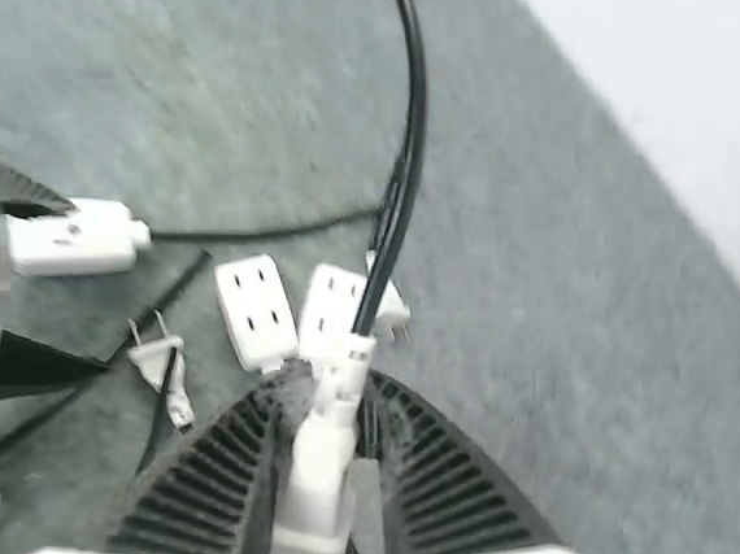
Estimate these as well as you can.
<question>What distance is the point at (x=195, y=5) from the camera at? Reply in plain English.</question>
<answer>The point at (x=195, y=5) is at a depth of 347mm.</answer>
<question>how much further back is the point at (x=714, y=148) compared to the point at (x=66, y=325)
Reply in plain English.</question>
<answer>Relative to the point at (x=66, y=325), the point at (x=714, y=148) is further back by 100mm.</answer>
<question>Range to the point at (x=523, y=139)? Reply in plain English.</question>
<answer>Along the camera's viewing axis, the point at (x=523, y=139) is 389mm out.</answer>
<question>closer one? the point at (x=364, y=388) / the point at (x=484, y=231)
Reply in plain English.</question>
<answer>Of the point at (x=364, y=388) and the point at (x=484, y=231), nearest the camera position is the point at (x=364, y=388).</answer>
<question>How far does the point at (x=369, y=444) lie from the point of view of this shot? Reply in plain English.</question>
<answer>The camera is separated from the point at (x=369, y=444) by 113mm.</answer>
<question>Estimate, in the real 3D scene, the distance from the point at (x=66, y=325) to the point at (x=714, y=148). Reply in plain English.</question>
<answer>Measured in 3D, the distance from the point at (x=66, y=325) to the point at (x=714, y=148) is 386mm.</answer>
